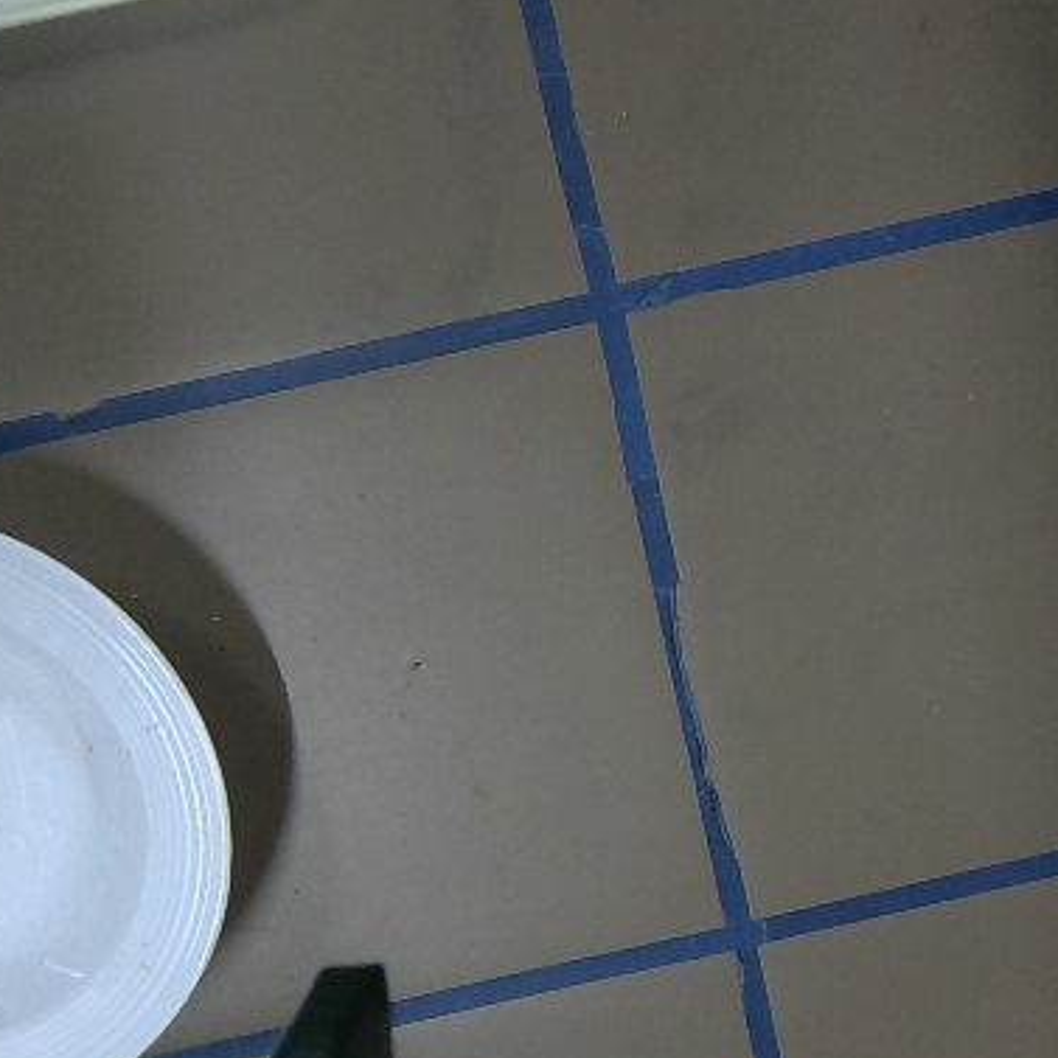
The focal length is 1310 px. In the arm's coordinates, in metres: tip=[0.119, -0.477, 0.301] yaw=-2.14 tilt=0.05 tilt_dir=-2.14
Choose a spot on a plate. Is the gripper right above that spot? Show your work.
Plate: at (7, 840)
Where the gripper would land: (674, 584)
Error right in the picture ≈ -0.238 m
Error up in the picture ≈ -0.084 m
Picture right, in the arm's axes = (cos(yaw), sin(yaw)) = (cos(-2.14), sin(-2.14)) = (-0.539, -0.842)
Picture up, in the arm's axes = (-sin(yaw), cos(yaw)) = (0.842, -0.539)
Move = error right · picture right + error up · picture up = -0.238 · (-0.539, -0.842) + (-0.084) · (0.842, -0.539) = (0.058, 0.246) m
Goal = tip + move = (0.119, -0.477) + (0.058, 0.246) = (0.177, -0.231) m
Distance to move = √(0.058² + 0.246²) = 0.253 m
Lined up (within 0.02 m)? 0.253 ≥ 0.02, so no
